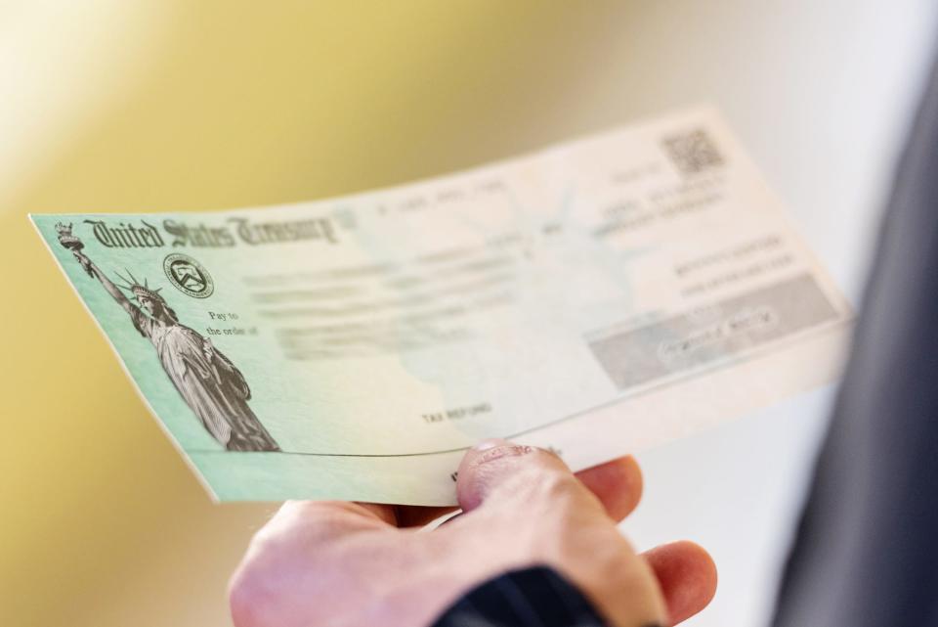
* **the treasury check near [465, 315] distance to camera:** 12.7 inches
